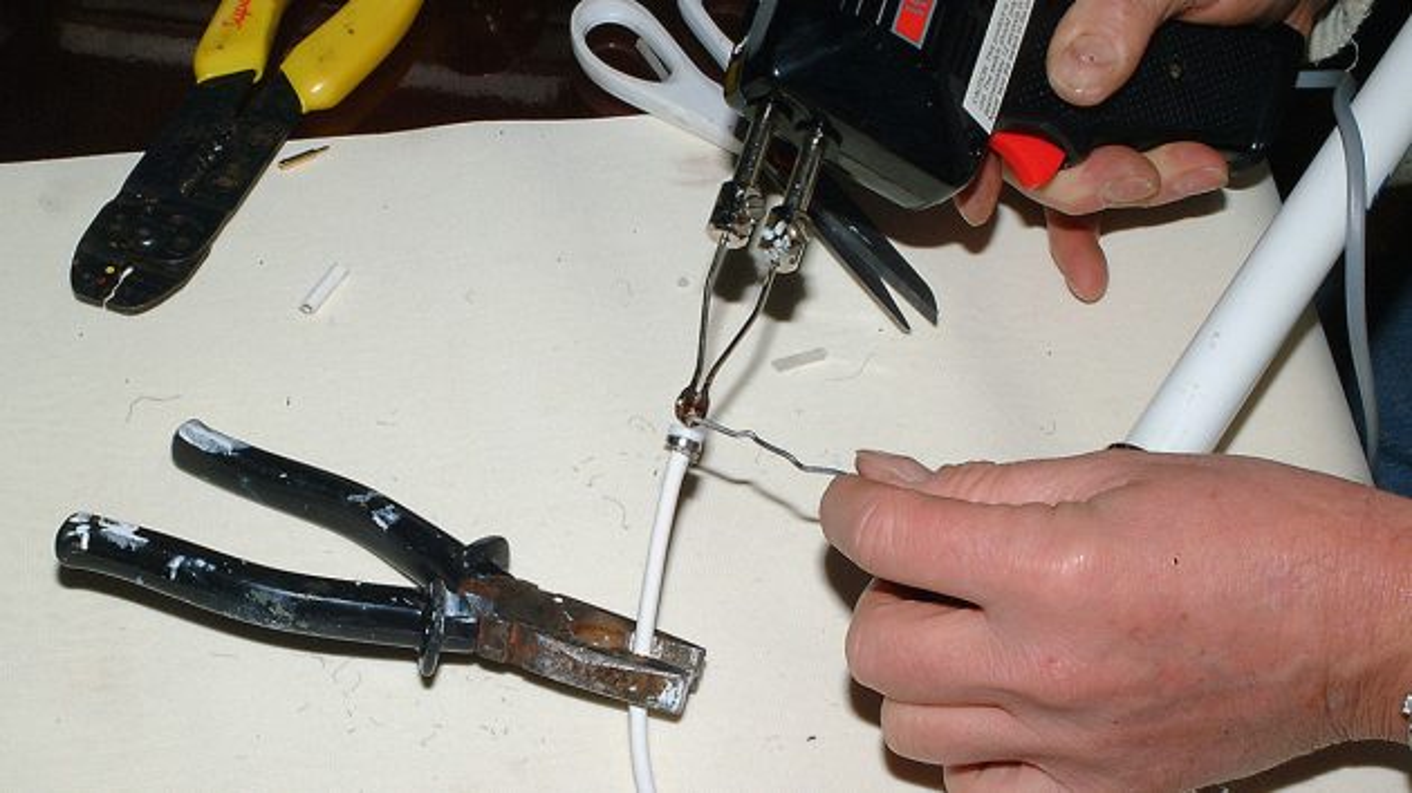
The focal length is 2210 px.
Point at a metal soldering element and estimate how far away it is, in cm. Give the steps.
Position in the image: (742, 229)
Opposite edges: (689, 424), (776, 110)
Apparent size = sqrt((776 - 689)^2 + (424 - 110)^2) = 326 px
True size: about 8.8 cm
Distance from the camera = focal length * true size / apparent size = 2210 * 8.8 / 326 = 59.7 cm
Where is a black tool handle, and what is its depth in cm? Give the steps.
Position in the image: (243, 585)
Opposite edges: (54, 540), (462, 644)
Apparent size = sqrt((462 - 54)^2 + (644 - 540)^2) = 421 px
True size: about 10.9 cm
Distance from the camera = focal length * true size / apparent size = 2210 * 10.9 / 421 = 57.2 cm
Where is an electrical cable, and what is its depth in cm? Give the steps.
Position in the image: (1352, 243)
Opposite edges: (1339, 72), (1370, 467)
Apparent size = sqrt((1370 - 1339)^2 + (467 - 72)^2) = 396 px
True size: about 11.6 cm
Distance from the camera = focal length * true size / apparent size = 2210 * 11.6 / 396 = 64.7 cm
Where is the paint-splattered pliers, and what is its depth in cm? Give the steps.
Position in the image: (382, 610)
Opposite edges: (72, 516), (700, 668)
Apparent size = sqrt((700 - 72)^2 + (668 - 516)^2) = 646 px
True size: about 16.9 cm
Distance from the camera = focal length * true size / apparent size = 2210 * 16.9 / 646 = 57.8 cm
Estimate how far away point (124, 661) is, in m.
0.594
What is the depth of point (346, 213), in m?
0.679
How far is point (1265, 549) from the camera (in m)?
0.538
